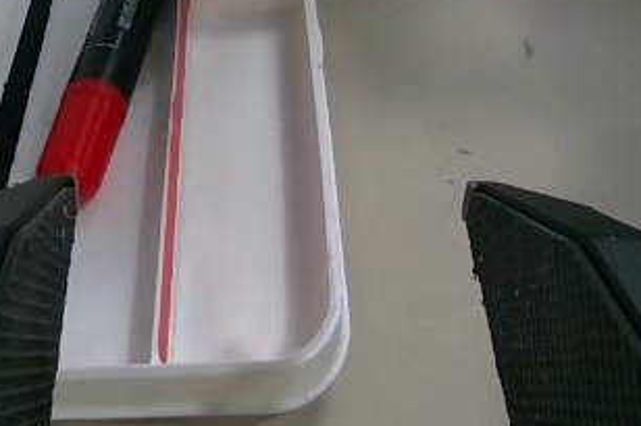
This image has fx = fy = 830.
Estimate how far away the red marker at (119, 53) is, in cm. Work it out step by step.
Real span ≈ 1.6 cm
Endpoints: (87, 41), (141, 61)
Span in the image = √((141 − 87)² + (61 − 41)²) = 58 px
Distance from the camera = focal length × real span ÷ span in the image = 830 × 1.6 ÷ 58 = 22.9 cm
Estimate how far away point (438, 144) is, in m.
0.21
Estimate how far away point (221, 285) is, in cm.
18.8
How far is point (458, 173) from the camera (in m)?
0.20
